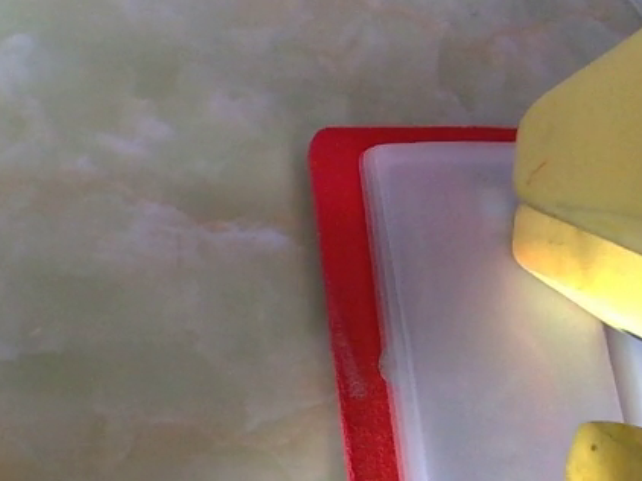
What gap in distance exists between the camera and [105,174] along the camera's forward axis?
0.123m

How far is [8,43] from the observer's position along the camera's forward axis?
0.395ft

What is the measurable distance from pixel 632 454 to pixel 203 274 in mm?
82

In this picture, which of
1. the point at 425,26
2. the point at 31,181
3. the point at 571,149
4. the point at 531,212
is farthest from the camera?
the point at 425,26

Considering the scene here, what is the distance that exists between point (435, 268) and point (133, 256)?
66 mm

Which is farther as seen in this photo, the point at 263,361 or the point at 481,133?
the point at 481,133

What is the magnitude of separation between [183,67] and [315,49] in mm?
34

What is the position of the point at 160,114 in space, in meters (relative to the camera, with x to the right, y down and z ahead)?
(-0.036, -0.028, 0.130)

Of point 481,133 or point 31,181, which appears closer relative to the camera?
point 31,181

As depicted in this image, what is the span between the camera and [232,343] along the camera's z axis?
127mm

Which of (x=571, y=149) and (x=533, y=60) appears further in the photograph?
(x=533, y=60)

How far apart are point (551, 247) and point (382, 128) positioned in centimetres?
4.6

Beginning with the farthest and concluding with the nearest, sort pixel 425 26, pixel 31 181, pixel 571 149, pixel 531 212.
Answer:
pixel 425 26, pixel 531 212, pixel 31 181, pixel 571 149

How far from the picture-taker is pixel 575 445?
9.8 centimetres

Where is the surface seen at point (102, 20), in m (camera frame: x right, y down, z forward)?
(-0.049, -0.049, 0.129)

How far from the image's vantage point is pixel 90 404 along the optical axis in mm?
115

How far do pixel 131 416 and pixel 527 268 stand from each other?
0.093 meters

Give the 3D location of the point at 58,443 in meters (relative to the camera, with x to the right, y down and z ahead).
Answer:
(-0.051, 0.039, 0.111)

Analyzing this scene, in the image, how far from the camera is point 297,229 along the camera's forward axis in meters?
0.137

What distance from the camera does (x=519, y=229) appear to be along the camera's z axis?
141mm

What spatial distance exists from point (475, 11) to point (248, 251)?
0.312 feet

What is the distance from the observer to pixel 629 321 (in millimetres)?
131

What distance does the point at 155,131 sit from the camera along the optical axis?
0.129 m
